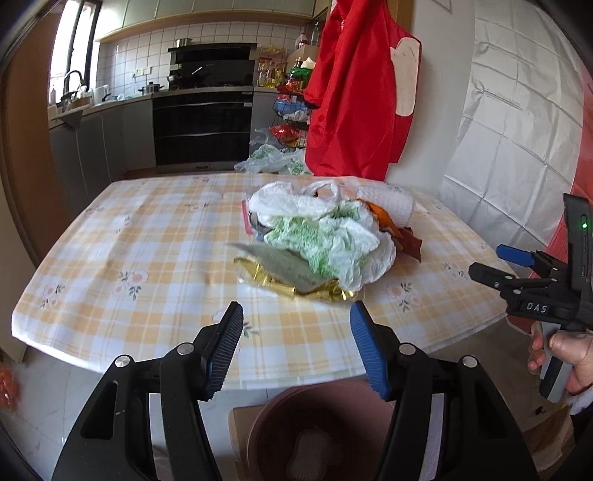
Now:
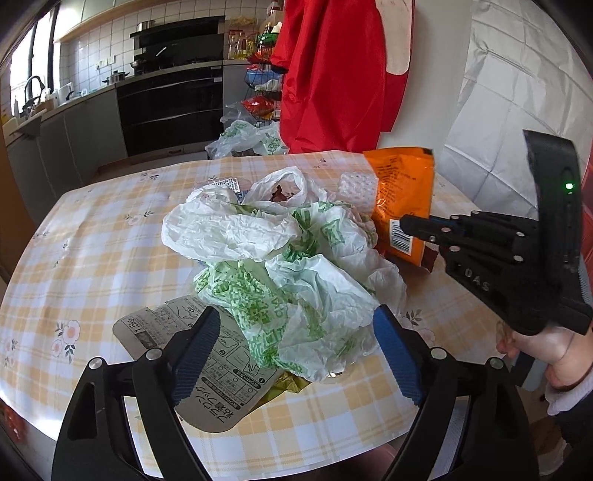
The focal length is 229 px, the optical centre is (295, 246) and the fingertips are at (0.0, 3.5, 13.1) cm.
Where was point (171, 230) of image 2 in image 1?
[261, 200]
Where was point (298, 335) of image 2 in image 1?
[338, 249]
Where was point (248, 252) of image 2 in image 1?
[312, 213]
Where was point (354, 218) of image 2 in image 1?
[366, 207]
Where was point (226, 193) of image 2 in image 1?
[290, 187]
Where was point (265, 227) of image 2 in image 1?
[321, 202]
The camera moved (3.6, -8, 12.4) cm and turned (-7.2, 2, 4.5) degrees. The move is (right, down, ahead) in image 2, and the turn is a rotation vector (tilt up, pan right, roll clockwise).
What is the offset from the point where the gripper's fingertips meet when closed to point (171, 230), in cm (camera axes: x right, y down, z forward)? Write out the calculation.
Same point in image 1: (261, 200)
Lens distortion: too large to triangulate
Depth by eye ≈ 16.0 cm
Right of the camera ≈ -9.6 cm
Down from the camera ≈ -1.2 cm
Offset = (right, down, depth) - fingertips = (-9.6, -1.2, 16.0) - (0.0, 3.5, 13.1) = (-9.6, -4.7, 2.9) cm
Is that point where the fingertips would close? no
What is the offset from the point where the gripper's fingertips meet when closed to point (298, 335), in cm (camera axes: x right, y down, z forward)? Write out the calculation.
Same point in image 1: (338, 249)
Lens distortion: small
With the camera's turn undone = (338, 249) rotated by (7.2, -2, -4.5) degrees = (329, 217)
Shift in y = 217 - 335 = -118 px
Pixels from centre = 217 - 246 = -29 px
Depth = (focal length * move down - pixels from centre * move ahead) / shift = (229 * (-8) - (-29) * 12.4) / (-118) = (-1832 - (-359.6)) / (-118) = -1472.4 / (-118) = 12.5 cm
Right of the camera ≈ 0.2 cm
Down from the camera ≈ 5.2 cm
Offset = (right, down, depth) - fingertips = (0.2, 5.2, 12.5) - (0.0, 3.5, 13.1) = (0.2, 1.7, -0.6) cm
Is that point where the fingertips would close? maybe
